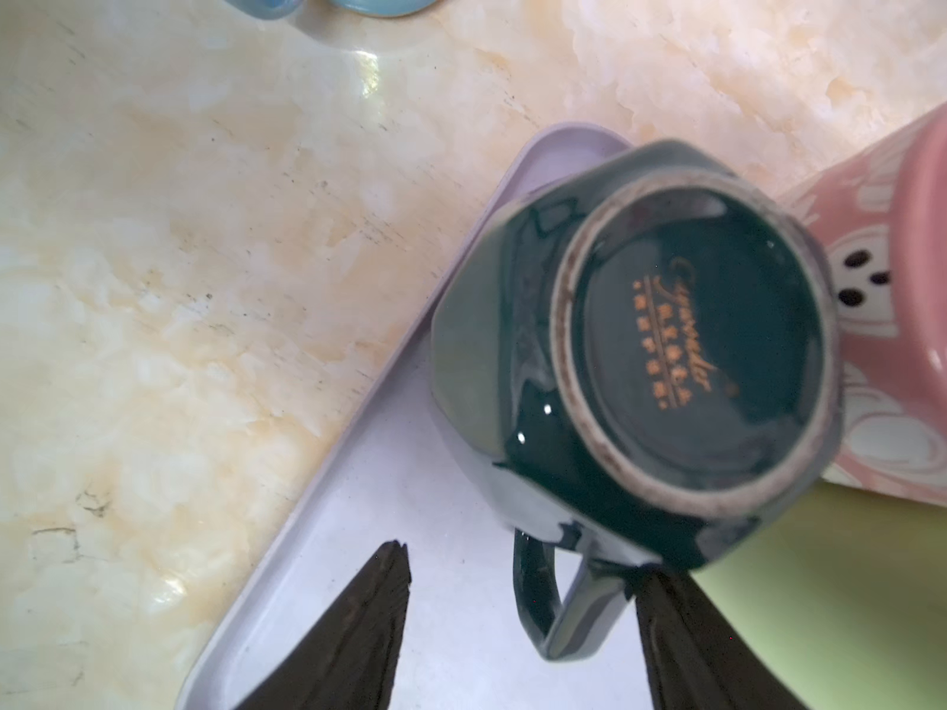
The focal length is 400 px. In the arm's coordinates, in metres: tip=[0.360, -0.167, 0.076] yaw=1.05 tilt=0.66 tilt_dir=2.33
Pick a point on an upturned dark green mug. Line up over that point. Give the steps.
Upturned dark green mug: at (680, 368)
Spot straight below the gripper: (482, 505)
Gap right in the picture: about 0.014 m
Gap up in the picture: about 0.040 m
Picture right, in the arm's axes = (cos(yaw), sin(yaw)) = (cos(1.05), sin(1.05)) = (0.498, 0.867)
Picture up, in the arm's axes = (-sin(yaw), cos(yaw)) = (-0.867, 0.498)
Move = gap right * picture right + gap up * picture up = 0.014 * (0.498, 0.867) + 0.040 * (-0.867, 0.498) = (-0.028, 0.032) m
Target = tip + move = (0.360, -0.167) + (-0.028, 0.032) = (0.332, -0.135) m
Length of the move = sqrt((-0.028)^2 + 0.032^2) = 0.043 m
Lined up before moving (within 0.02 m)? 0.043 >= 0.02, so no
